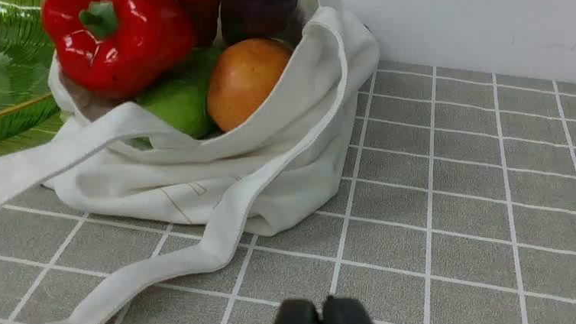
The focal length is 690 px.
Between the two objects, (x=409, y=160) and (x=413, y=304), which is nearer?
(x=413, y=304)

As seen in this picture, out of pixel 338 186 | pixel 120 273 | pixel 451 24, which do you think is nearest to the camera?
pixel 120 273

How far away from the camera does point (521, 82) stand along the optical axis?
1.936 feet

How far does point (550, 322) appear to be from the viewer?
0.37m

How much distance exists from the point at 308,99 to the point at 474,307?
0.15 m

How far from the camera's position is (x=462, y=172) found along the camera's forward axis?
47.6 cm

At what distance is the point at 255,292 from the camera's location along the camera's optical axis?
14.46 inches

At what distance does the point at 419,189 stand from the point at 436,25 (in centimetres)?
18.4

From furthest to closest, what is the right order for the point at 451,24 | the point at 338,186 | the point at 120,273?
the point at 451,24, the point at 338,186, the point at 120,273

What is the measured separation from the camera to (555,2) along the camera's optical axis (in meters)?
0.55

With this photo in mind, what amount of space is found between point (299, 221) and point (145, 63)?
0.422 feet

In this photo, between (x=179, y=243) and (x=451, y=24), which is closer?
(x=179, y=243)

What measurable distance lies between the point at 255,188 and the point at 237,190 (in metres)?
0.01

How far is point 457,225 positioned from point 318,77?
127mm

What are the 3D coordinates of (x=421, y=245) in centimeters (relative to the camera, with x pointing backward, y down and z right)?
(-41.0, 5.0, 7.9)

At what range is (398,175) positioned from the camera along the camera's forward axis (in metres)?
0.47

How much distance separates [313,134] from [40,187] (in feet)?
0.56

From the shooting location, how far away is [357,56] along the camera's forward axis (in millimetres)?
446

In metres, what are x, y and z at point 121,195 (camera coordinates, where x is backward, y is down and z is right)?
(-0.393, 0.019, -0.095)

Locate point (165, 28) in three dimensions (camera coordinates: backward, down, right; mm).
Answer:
(-402, -78, -71)

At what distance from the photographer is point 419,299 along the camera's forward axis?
374mm

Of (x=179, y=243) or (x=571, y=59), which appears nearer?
(x=179, y=243)

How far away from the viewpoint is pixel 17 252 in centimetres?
37.6
